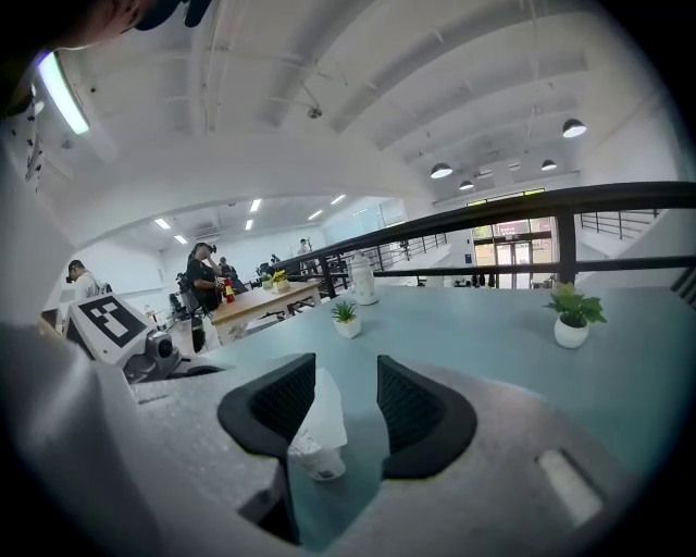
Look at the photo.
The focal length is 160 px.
Input: Checking: how far is the spot at (283, 302) from the spot at (414, 222)? Answer in metres. No need to be exact.
Output: 1.0 metres
Input: Checking: how far is the spot at (317, 162) from the spot at (392, 143)? Answer in metres. No need to be exact.
Output: 2.4 metres
Input: Checking: how far is the spot at (209, 310) from the spot at (420, 166)? Answer in metres. No need to be exact.
Output: 6.8 metres
